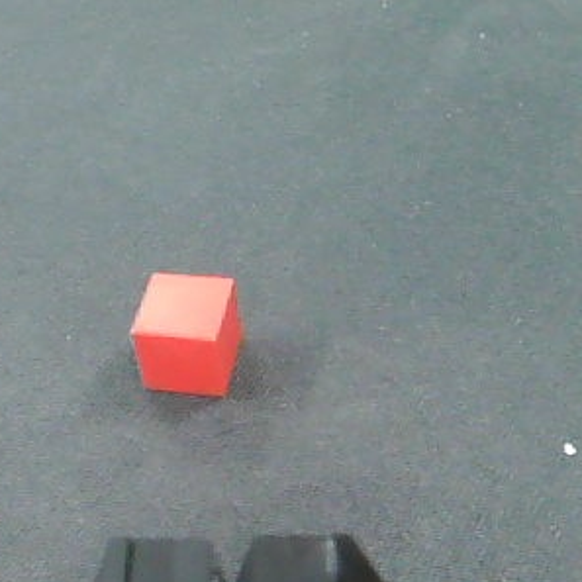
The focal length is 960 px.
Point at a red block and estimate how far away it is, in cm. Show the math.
Position in the image: (189, 328)
Edge pixels: (180, 393), (193, 278)
Apparent span = √((193 - 180)² + (393 - 278)²) = 116 px
Physical span ≈ 4.6 cm
Depth = focal length · physical span / apparent span = 960 · 4.6 / 116 = 38.1 cm
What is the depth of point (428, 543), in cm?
33.2
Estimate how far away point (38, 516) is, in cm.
35.5
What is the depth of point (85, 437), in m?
0.378
